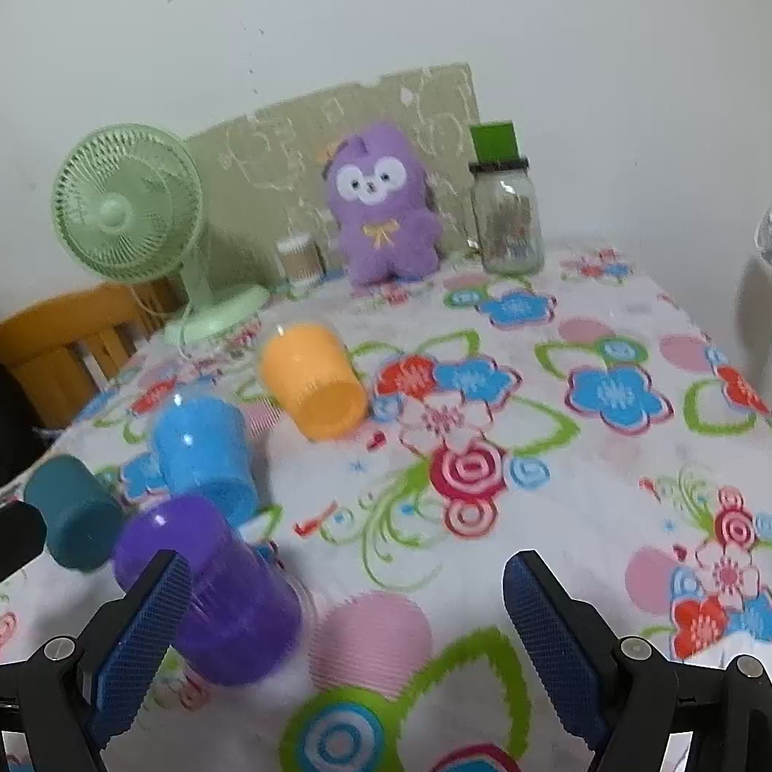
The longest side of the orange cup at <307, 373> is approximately 0.093 m.
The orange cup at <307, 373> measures 0.061 m across.
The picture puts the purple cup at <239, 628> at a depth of 0.167 m.
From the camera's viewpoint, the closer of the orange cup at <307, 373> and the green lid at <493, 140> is the orange cup.
